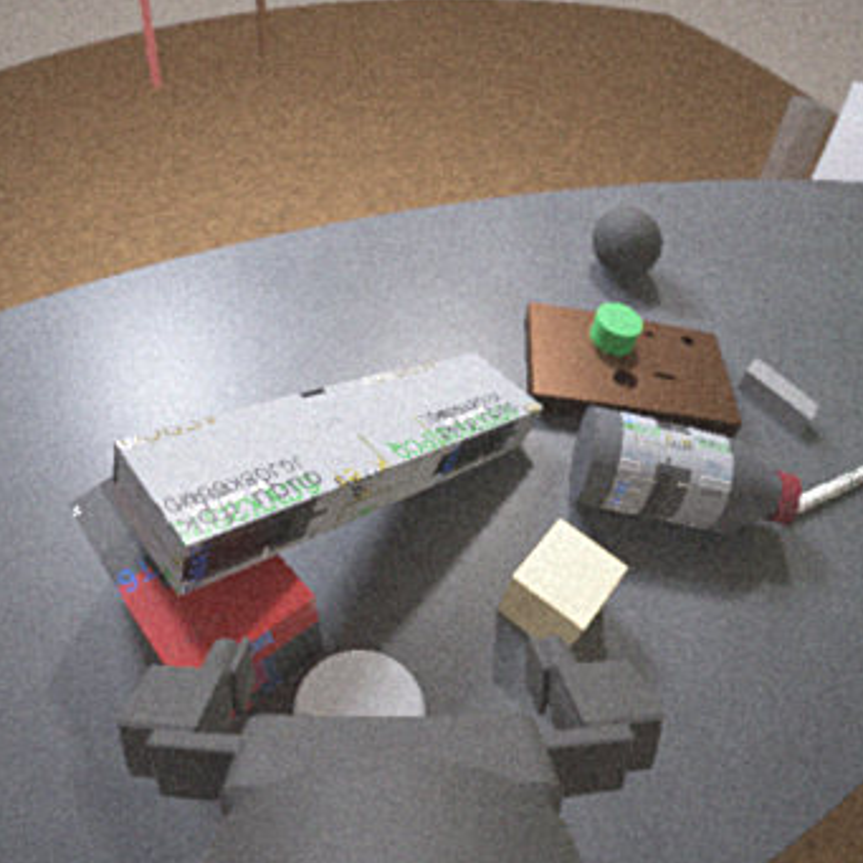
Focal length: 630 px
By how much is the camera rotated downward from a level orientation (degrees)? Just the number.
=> 52
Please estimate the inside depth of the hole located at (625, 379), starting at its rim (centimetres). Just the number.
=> 0.8
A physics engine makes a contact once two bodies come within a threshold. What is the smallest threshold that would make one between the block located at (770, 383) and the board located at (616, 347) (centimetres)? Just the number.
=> 1.8
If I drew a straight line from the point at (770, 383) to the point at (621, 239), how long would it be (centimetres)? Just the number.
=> 15.2
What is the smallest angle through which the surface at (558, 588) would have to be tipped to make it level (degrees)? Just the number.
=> 1
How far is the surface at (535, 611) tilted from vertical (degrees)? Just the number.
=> 1
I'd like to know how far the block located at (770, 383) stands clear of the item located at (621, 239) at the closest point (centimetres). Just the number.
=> 10.7
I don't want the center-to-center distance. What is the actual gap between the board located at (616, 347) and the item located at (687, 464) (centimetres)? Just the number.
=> 2.2
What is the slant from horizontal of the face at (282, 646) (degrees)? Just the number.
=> 90
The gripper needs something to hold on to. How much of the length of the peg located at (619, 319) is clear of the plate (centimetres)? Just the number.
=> 1.8
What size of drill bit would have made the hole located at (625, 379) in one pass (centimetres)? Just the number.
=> 1.7
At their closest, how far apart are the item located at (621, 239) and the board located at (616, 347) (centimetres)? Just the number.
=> 5.4
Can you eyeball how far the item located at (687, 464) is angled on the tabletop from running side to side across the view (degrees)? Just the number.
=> 10
